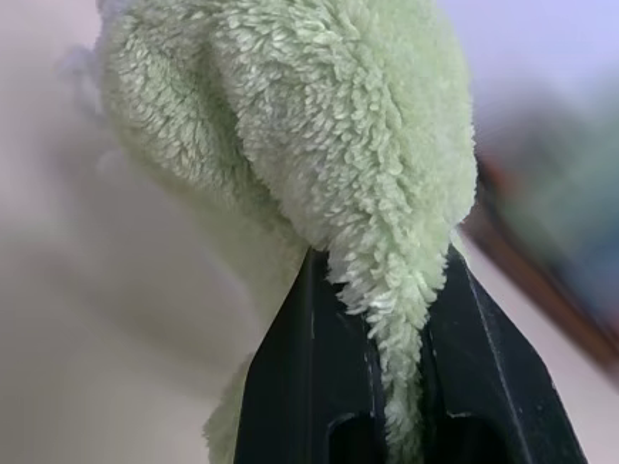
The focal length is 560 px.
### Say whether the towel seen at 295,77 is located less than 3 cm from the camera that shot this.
no

